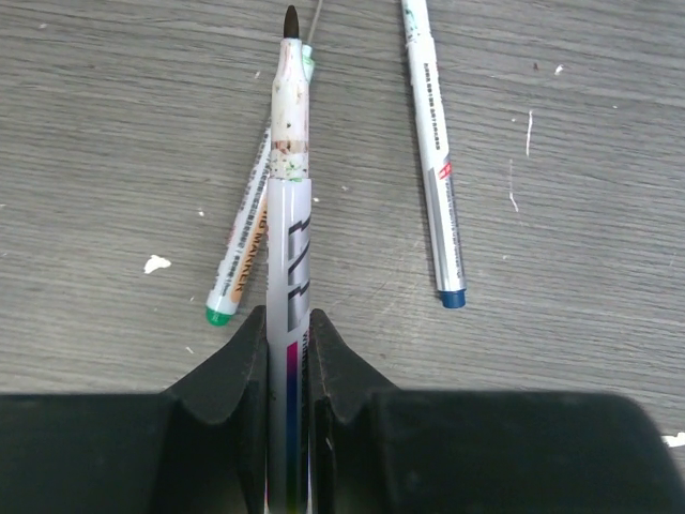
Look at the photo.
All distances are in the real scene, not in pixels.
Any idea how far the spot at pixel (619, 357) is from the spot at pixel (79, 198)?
about 22.8 centimetres
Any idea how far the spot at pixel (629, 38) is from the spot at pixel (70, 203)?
about 22.0 centimetres
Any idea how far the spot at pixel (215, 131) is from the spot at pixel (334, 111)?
about 4.5 centimetres
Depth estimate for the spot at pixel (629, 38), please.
about 18.3 centimetres
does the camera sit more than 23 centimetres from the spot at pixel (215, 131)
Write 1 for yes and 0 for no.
0
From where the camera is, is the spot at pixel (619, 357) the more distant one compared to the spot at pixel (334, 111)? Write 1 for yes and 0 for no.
1
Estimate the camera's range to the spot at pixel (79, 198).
about 16.8 centimetres
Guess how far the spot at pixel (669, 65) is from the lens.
about 18.6 centimetres
